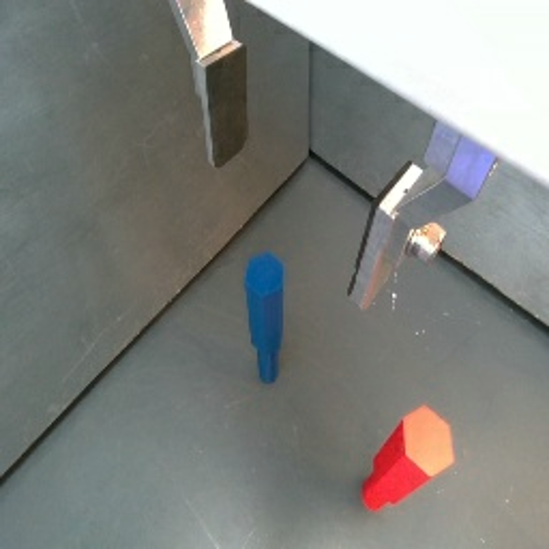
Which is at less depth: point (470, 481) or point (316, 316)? point (470, 481)
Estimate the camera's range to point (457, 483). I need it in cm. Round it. 23
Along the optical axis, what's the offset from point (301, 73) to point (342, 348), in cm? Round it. -8
